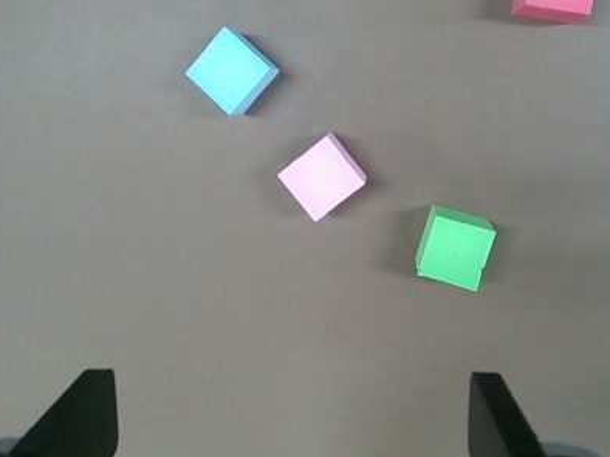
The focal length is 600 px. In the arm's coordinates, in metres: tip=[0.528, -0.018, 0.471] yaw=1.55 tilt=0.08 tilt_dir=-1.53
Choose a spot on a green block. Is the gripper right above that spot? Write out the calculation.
Green block: at (457, 239)
Where the gripper would land: (357, 196)
Gap right in the image ≈ 0.098 m
Gap up in the image ≈ -0.034 m
Image right, in the arm's axes = (cos(yaw), sin(yaw)) = (cos(1.55), sin(1.55)) = (0.021, 1.000)
Image up, in the arm's axes = (-sin(yaw), cos(yaw)) = (-1.000, 0.021)
Move = gap right · image right + gap up · image up = 0.098 · (0.021, 1.000) + (-0.034) · (-1.000, 0.021) = (0.036, 0.097) m
Target = tip + move = (0.528, -0.018) + (0.036, 0.097) = (0.564, 0.079) m
Distance to move = √(0.036² + 0.097²) = 0.103 m
Lined up (within 0.02 m)? 0.103 ≥ 0.02, so no
